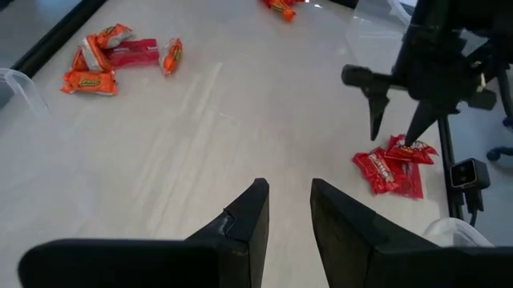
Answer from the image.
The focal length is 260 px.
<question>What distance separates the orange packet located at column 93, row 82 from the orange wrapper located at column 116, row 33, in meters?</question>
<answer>0.110 m.</answer>
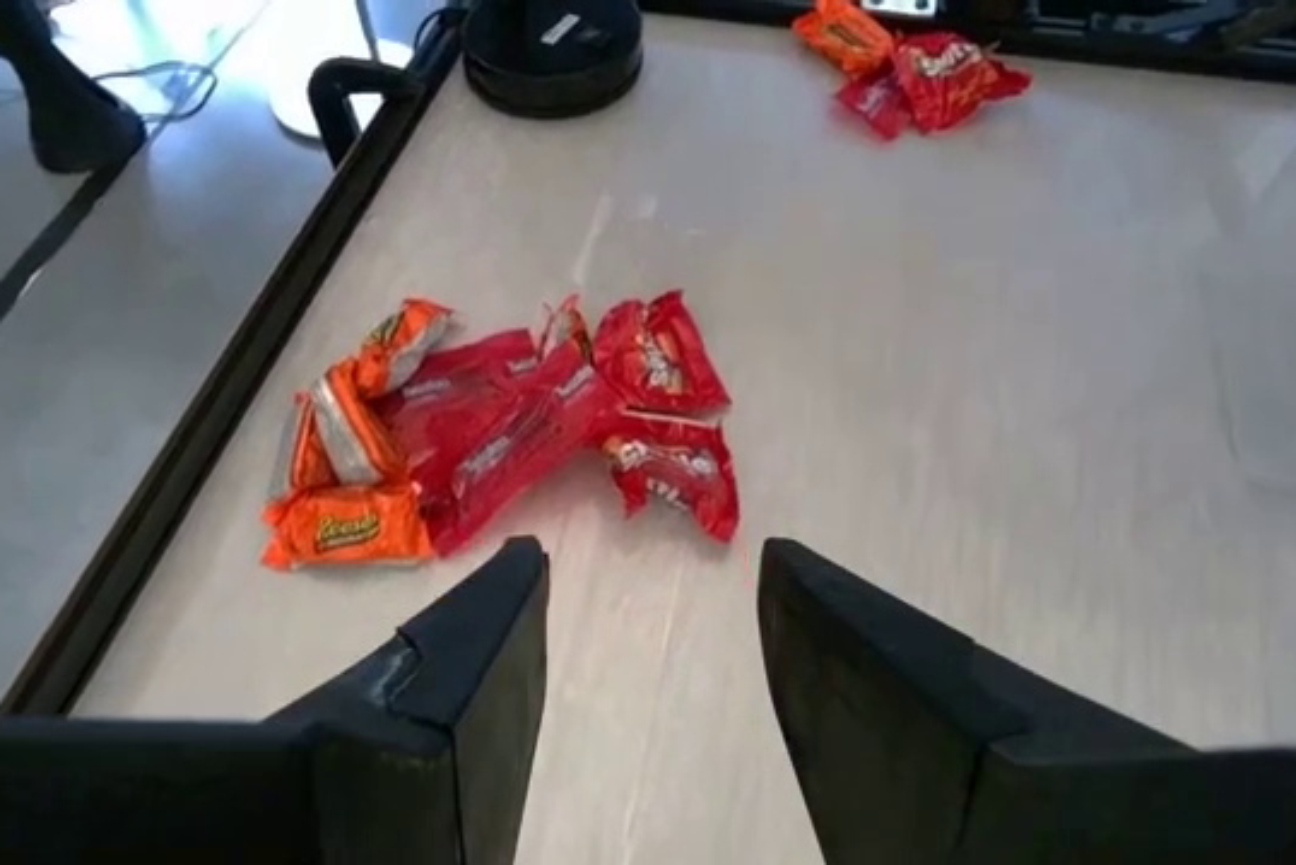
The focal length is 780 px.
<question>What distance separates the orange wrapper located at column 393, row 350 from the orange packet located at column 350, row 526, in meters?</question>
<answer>0.097 m.</answer>
